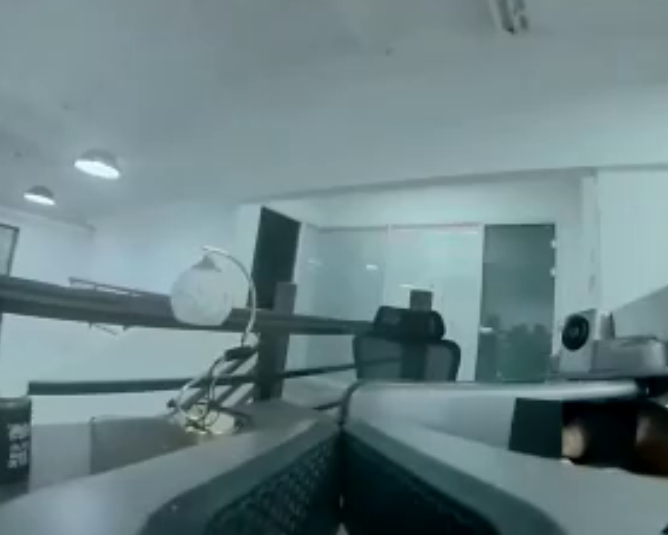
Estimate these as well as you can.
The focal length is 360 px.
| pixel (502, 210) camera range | 397 centimeters |
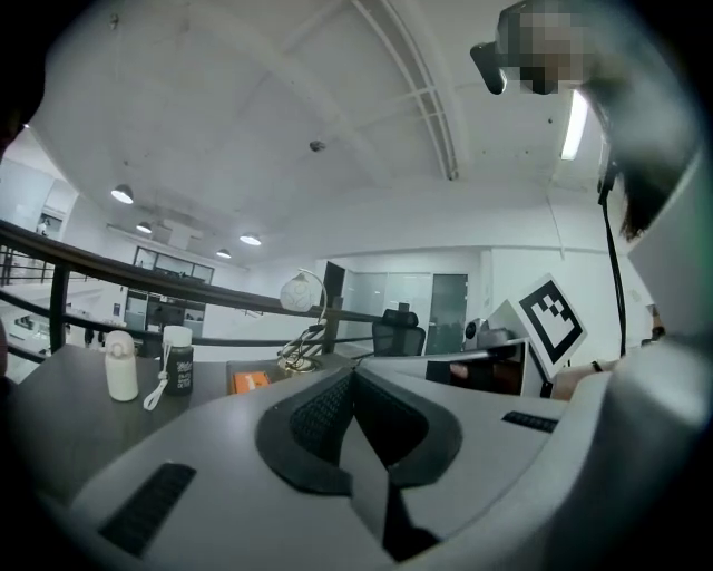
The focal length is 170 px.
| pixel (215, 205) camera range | 345 centimeters |
